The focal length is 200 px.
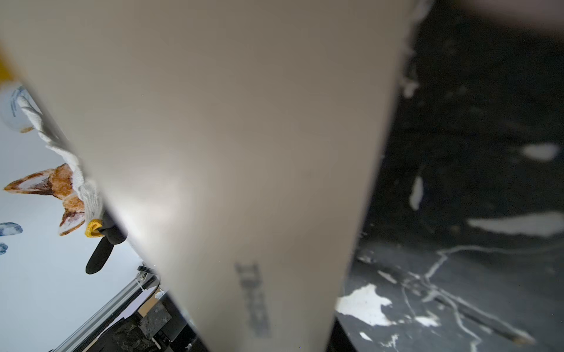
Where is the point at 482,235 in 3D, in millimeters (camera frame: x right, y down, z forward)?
(54, 14, 51)

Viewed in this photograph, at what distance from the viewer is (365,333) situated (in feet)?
0.350

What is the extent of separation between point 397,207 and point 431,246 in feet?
0.052

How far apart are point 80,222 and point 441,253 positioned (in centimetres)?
63.5

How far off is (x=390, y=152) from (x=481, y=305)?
5.5cm

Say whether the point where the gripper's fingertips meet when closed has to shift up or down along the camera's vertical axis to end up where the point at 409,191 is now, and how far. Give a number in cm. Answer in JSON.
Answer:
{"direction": "up", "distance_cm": 4.7}

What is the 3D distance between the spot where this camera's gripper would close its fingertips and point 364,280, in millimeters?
41

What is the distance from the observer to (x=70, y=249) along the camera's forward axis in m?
0.451

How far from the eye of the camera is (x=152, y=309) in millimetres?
88

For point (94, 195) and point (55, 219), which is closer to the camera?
point (94, 195)

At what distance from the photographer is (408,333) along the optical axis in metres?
0.067

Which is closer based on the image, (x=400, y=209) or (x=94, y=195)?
(x=400, y=209)

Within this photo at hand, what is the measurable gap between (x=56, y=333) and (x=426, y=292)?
0.782 metres

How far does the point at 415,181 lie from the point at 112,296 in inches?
31.17

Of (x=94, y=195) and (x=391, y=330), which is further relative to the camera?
(x=94, y=195)

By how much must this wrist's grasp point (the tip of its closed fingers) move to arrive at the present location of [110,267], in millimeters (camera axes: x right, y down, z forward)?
(-450, 177, 446)

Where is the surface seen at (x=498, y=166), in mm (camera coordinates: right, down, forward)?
(49, -2, 43)

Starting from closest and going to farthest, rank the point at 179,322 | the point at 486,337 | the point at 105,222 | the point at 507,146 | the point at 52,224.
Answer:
the point at 507,146 → the point at 486,337 → the point at 179,322 → the point at 105,222 → the point at 52,224

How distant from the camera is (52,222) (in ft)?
1.340

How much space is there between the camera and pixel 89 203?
28.8 centimetres

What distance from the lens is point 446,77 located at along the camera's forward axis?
40 millimetres

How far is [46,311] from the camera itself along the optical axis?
44.8 centimetres

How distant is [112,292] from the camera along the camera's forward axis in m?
0.567

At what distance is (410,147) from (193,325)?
0.287 feet

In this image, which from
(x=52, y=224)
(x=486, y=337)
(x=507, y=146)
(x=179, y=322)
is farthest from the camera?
(x=52, y=224)

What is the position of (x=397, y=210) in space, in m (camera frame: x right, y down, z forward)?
(0.038, 0.009, 0.061)

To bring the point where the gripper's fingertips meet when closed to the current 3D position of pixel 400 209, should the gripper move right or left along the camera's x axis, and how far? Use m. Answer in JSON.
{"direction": "right", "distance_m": 0.038}
